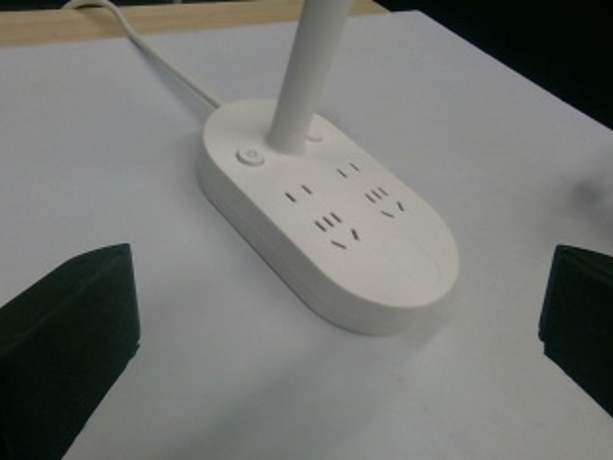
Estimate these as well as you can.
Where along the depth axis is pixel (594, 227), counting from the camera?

0.359 m

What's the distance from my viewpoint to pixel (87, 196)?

0.226 m

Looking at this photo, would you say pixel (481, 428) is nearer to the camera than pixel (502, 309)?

yes

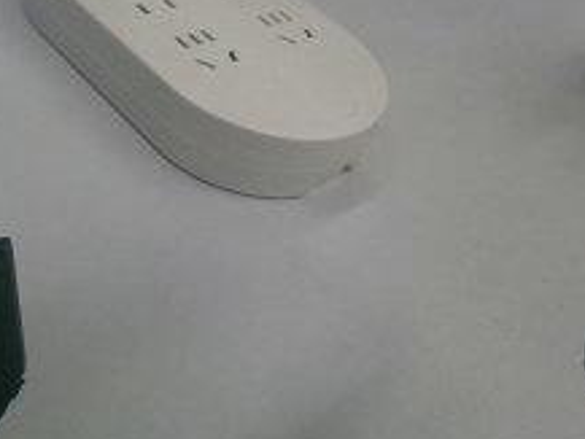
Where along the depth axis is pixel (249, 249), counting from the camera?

0.200 m

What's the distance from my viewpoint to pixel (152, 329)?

0.168 m

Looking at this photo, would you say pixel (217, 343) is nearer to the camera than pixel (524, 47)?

yes

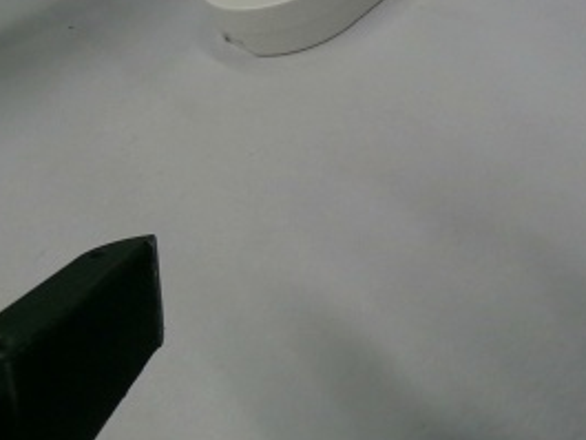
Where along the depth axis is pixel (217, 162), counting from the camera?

0.234 m

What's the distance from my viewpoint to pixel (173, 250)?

0.211 m

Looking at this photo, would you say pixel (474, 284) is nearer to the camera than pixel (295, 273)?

yes

